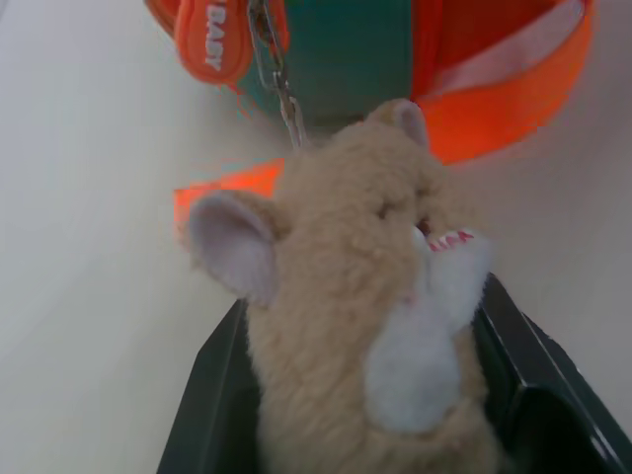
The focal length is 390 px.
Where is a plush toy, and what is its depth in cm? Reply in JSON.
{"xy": [375, 325], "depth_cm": 5.9}
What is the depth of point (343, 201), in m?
0.067
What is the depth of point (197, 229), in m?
0.062
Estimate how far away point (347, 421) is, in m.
0.056
